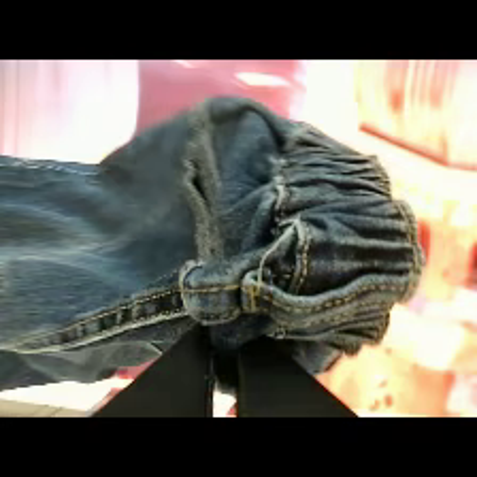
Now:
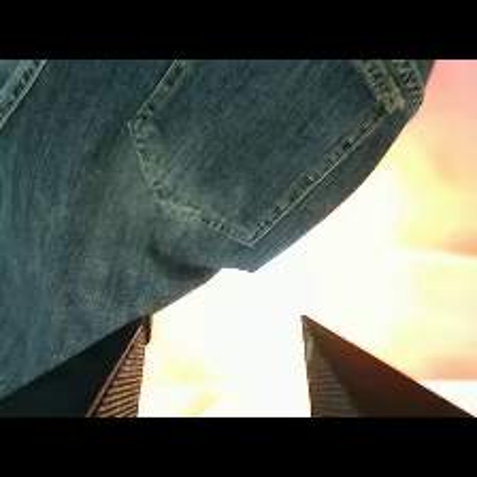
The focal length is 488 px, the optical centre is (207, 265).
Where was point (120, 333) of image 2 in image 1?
on the gripper
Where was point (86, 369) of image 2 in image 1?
on the gripper
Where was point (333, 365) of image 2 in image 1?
on the gripper
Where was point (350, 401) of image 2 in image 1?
on the gripper
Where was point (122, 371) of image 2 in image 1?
on the gripper
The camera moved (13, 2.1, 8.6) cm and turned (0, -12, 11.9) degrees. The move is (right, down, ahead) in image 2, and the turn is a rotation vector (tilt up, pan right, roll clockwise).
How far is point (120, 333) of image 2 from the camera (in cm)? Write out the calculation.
In image 1: it moves with the camera, so can't triangulate
Depth ≈ 14.5 cm
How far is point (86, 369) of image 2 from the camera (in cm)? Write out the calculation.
In image 1: it moves with the camera, so can't triangulate
Depth ≈ 12.0 cm
